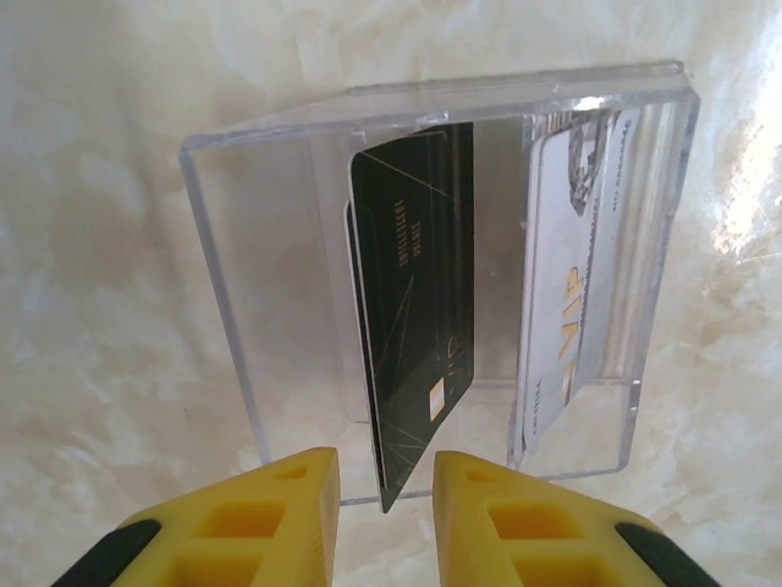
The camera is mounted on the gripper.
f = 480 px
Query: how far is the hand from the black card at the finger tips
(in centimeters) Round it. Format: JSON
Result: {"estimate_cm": 6}
